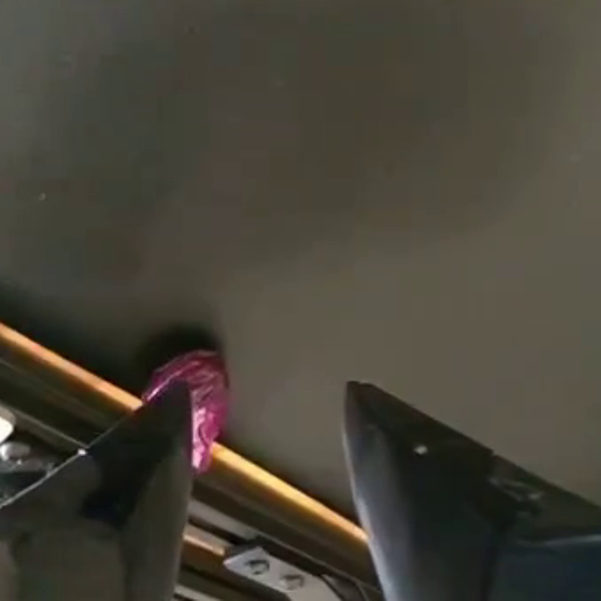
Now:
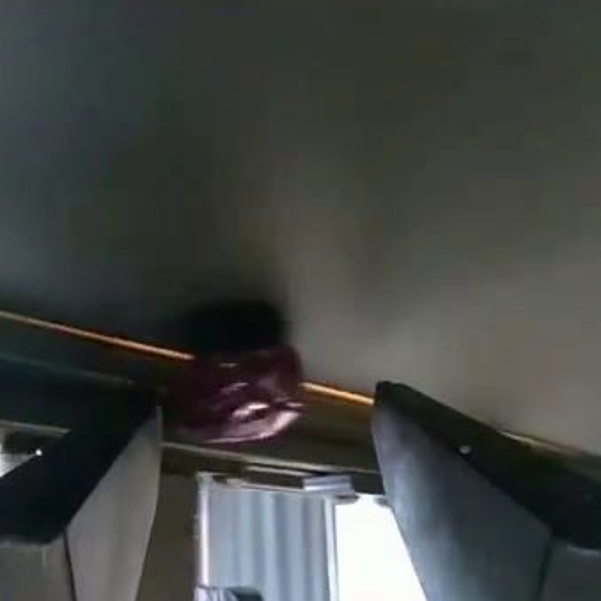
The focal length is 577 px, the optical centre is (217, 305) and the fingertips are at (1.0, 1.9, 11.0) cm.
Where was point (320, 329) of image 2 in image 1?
[240, 365]
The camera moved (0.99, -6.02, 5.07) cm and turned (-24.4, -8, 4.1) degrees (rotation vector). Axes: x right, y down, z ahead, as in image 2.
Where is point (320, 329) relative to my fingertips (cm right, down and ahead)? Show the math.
In image 1: (240, 365)
Lens distortion: small
Corrected for the turn = (240, 365) rotated by (24.4, 8, -4.1) degrees = (321, 106)
Disparity in y = 106 - 329 = -223 px
Pixels from centre = 106 - 305 = -199 px
Depth = (focal length · move down - pixels from centre · move ahead) / disparity = (577 · (-6.02) - (-199) · 5.07) / (-223) = (-3473.54 - (-1008.93)) / (-223) = -2464.61 / (-223) = 11.1 cm
Right of the camera = (x - centre x) · depth / focal length = (320 - 217) · 11.1 / 577 = 2.0 cm
Down from the camera = (y - centre y) · depth / focal length = (329 - 305) · 11.1 / 577 = 0.5 cm
Offset = (right, down, depth) - fingertips = (2.0, 0.5, 11.1) - (1.0, 1.9, 11.0) = (1.0, -1.4, 0.1) cm
Between the fingers? maybe
